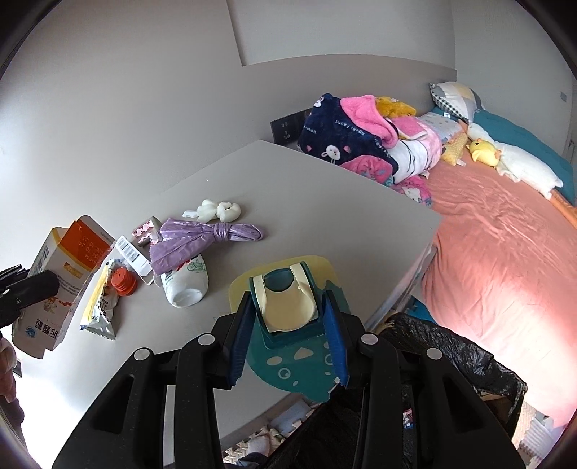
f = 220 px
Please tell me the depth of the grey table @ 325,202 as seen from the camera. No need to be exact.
Approx. 34 cm.
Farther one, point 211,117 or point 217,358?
Point 211,117.
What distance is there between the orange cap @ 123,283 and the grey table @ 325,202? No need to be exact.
Approx. 34 cm.
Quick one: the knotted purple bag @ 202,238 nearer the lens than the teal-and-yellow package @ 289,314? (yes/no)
No.
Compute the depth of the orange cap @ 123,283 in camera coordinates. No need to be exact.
Approx. 26 cm.
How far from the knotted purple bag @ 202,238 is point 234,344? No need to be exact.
Approx. 23 cm.
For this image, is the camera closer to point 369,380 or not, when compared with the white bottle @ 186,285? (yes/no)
Yes.
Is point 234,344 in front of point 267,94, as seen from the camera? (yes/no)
Yes.
